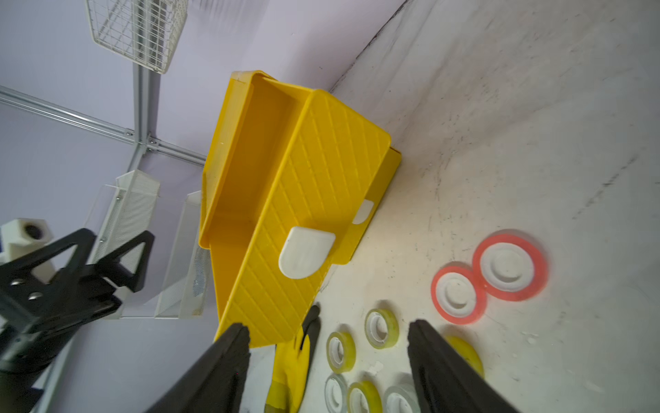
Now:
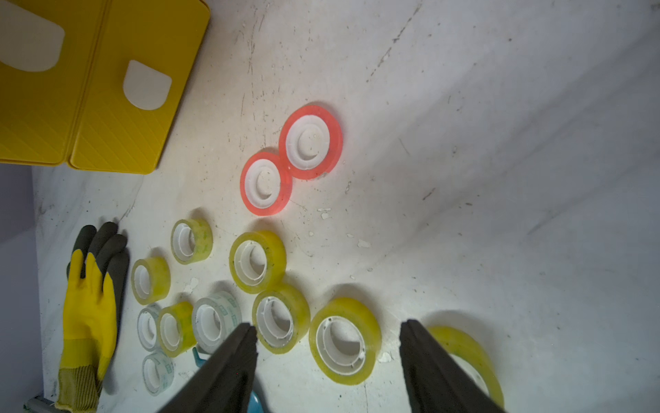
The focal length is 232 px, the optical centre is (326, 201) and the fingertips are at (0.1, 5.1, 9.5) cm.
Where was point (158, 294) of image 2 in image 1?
[347, 366]
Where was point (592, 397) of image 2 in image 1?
out of view
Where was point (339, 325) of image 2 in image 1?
out of view
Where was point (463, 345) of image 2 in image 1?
out of view
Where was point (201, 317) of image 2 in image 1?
[392, 404]
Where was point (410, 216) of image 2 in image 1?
out of view
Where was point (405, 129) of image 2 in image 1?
[637, 271]
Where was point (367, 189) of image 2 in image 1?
[590, 326]
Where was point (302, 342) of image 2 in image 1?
out of view
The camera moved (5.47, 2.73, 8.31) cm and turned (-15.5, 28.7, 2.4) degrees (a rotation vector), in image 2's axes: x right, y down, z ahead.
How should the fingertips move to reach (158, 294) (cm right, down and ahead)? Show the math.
In image 1: (347, 366)
Lens distortion: small
Corrected for the turn = (347, 366) rotated by (15.5, -28.7, -2.4) degrees = (236, 294)
Parallax in x = 236 − 158 = 78 px
Pixels from centre = 236 − 326 = -90 px
Depth = (focal length × move right − pixels from centre × move ahead) / parallax = (232 × 5.47 − (-90) × 8.31) / 78 = (1269.04 − (-747.9)) / 78 = 2016.94 / 78 = 25.9 cm
Right of the camera ≈ -18.7 cm
Down from the camera ≈ 9.7 cm
From the fingertips = (right, down, depth) − fingertips = (-18.7, 9.7, 25.9) − (0.1, 5.1, 9.5) = (-18.8, 4.6, 16.4) cm
Would the fingertips close on that exact spot? no
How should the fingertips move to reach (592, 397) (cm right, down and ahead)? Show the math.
In image 1: out of view, so can't triangulate
Depth ≈ 11.4 cm
Right of the camera ≈ 13.1 cm
Down from the camera ≈ 9.0 cm
From the fingertips = (right, down, depth) − fingertips = (13.1, 9.0, 11.4) − (0.1, 5.1, 9.5) = (13.0, 3.9, 1.9) cm
Would the fingertips close on that exact spot? no
